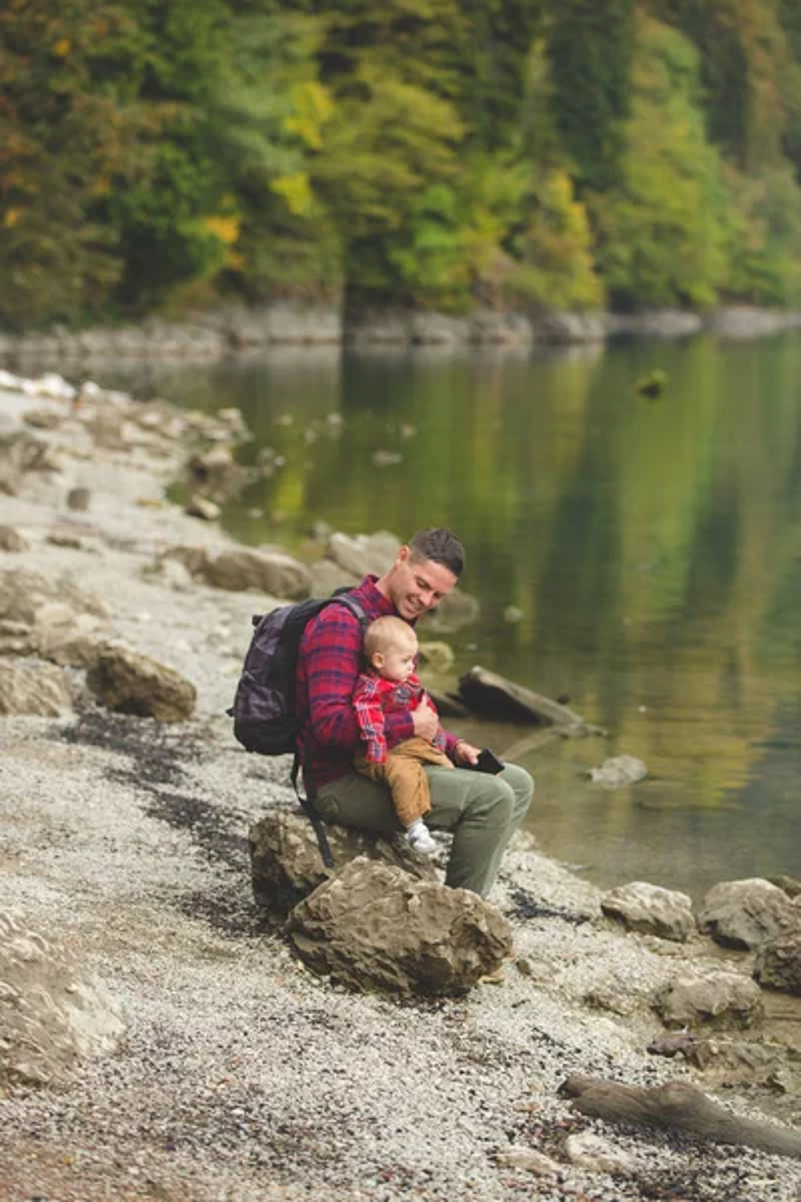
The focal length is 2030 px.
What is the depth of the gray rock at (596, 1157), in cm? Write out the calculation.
Opposite edges: (564, 1142), (638, 1170)
Actual span ≈ 22.2 cm
Span in pixels = √((638 - 564)² + (1170 - 1142)²) = 79 px
Depth = focal length × actual span / span in pixels = 2030 × 22.2 / 79 = 570.5 cm
